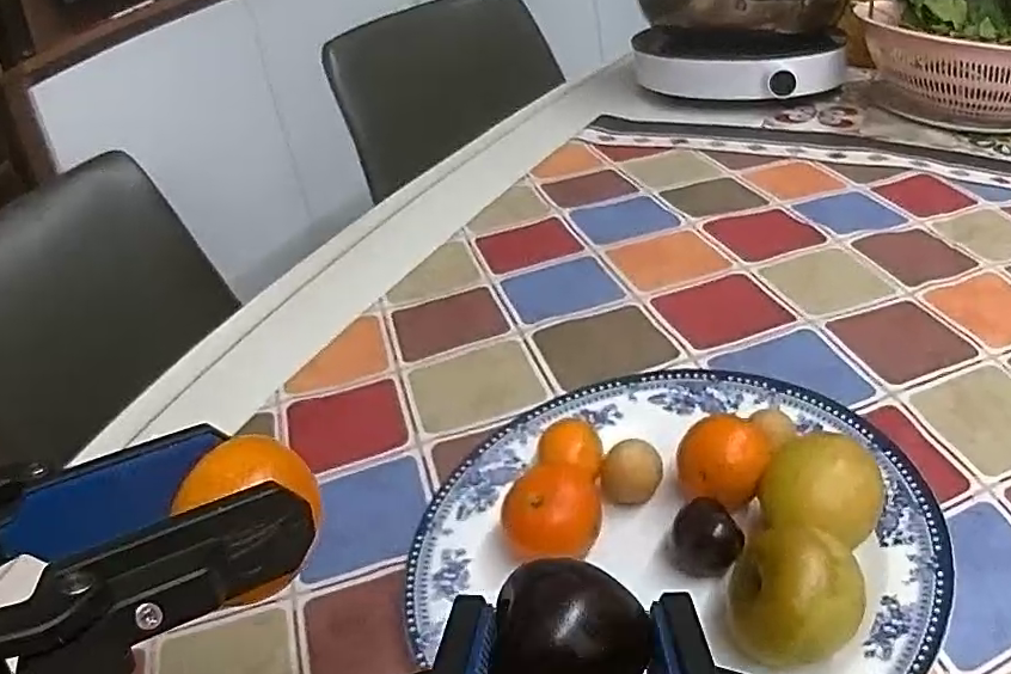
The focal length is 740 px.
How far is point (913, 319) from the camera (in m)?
0.40
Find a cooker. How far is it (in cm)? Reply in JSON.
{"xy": [740, 44], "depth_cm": 68.6}
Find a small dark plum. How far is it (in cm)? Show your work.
Position in the image: (706, 537)
Endpoints: (677, 566), (729, 513)
Size in pixels = sqrt((729 - 677)^2 + (566 - 513)^2) = 74 px
Physical size: about 2.9 cm
Distance = focal length * physical size / size in pixels = 740 * 2.9 / 74 = 29.0 cm
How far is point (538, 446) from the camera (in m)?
0.33
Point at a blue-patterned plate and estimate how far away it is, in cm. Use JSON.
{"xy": [913, 648], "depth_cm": 23.0}
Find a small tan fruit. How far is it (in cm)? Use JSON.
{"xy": [632, 471], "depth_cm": 30.7}
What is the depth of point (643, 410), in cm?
35.5
